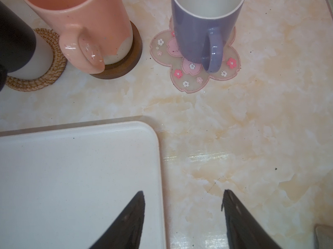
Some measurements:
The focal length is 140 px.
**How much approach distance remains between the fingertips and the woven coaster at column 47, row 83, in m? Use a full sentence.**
Ignoring sideways offset, the woven coaster at column 47, row 83 is ahead of the fingertips along the approach axis by 0.159 m.

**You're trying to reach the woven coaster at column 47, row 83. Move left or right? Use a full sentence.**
Relative to the gripper, the woven coaster at column 47, row 83 is on the left.

